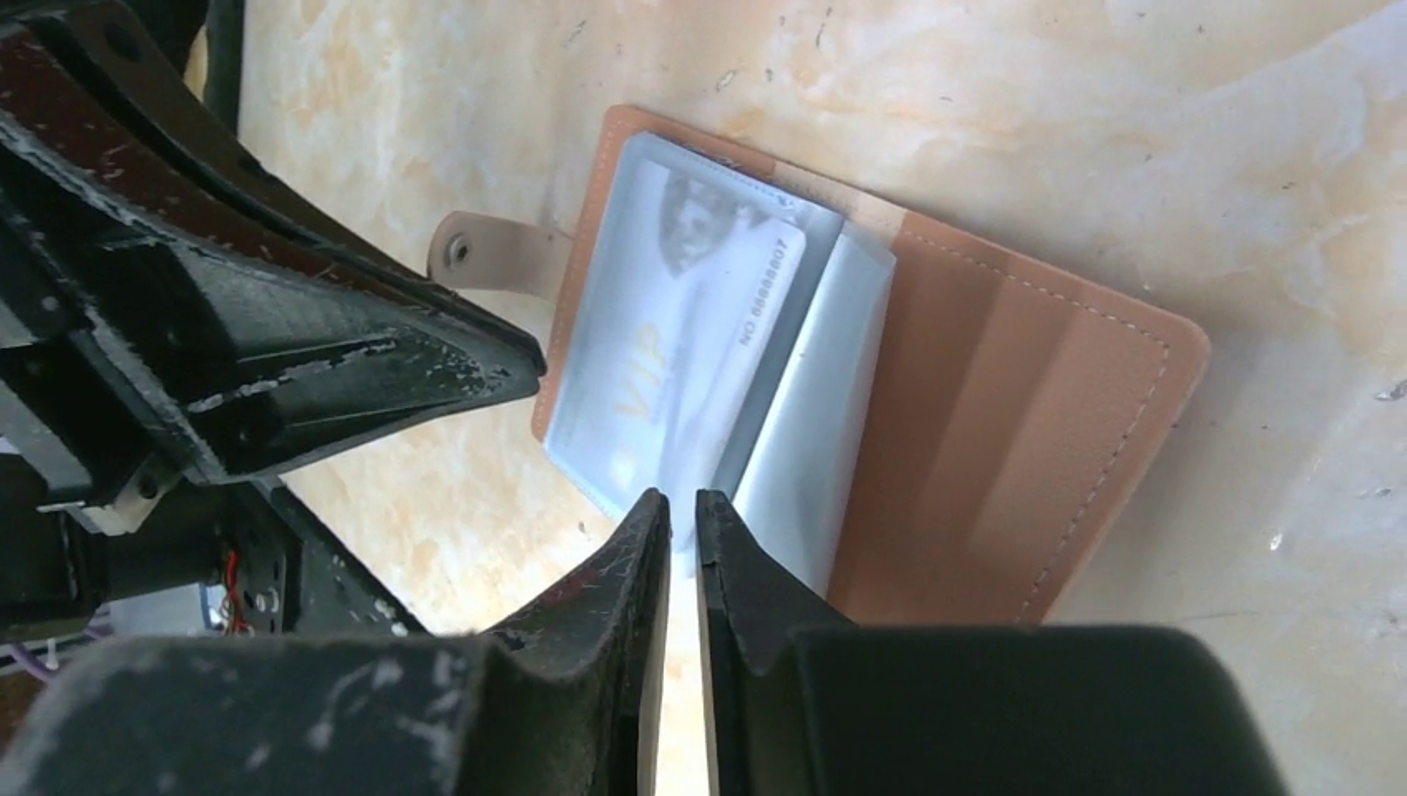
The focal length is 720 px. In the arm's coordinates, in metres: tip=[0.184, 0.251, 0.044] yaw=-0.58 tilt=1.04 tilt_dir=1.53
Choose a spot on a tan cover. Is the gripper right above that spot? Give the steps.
Tan cover: at (1037, 373)
Where the gripper would land: (780, 483)
Gap right in the image ≈ 0.060 m
Gap up in the image ≈ 0.026 m
Image right, in the arm's axes = (cos(yaw), sin(yaw)) = (cos(-0.58), sin(-0.58)) = (0.836, -0.548)
Image up, in the arm's axes = (-sin(yaw), cos(yaw)) = (0.548, 0.836)
Move = gap right × image right + gap up × image up = 0.060 × (0.836, -0.548) + 0.026 × (0.548, 0.836) = (0.064, -0.011) m
Target = tip + move = (0.184, 0.251) + (0.064, -0.011) = (0.248, 0.240) m
Distance to move = √(0.064² + (-0.011)²) = 0.065 m
Lined up (within 0.02 m)? 0.065 ≥ 0.02, so no
